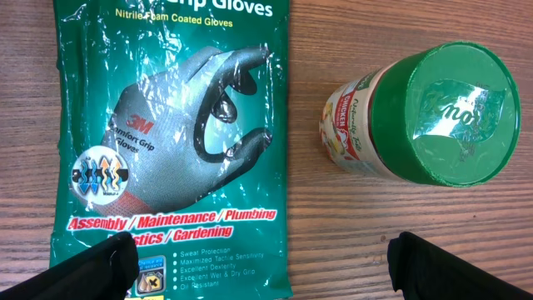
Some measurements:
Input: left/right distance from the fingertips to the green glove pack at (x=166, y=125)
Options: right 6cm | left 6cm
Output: left 6cm
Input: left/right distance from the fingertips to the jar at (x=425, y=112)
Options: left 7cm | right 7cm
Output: right 7cm
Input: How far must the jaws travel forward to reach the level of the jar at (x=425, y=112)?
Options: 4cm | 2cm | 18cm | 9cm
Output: 4cm
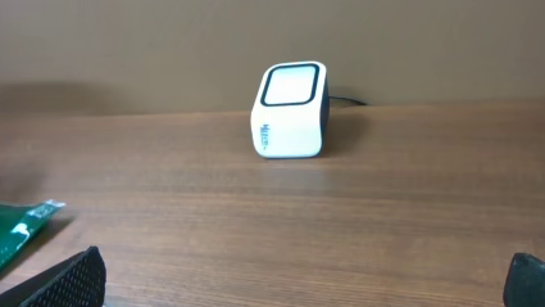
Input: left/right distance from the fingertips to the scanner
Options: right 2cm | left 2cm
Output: left 2cm
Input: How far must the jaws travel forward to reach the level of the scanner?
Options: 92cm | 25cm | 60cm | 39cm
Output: 39cm
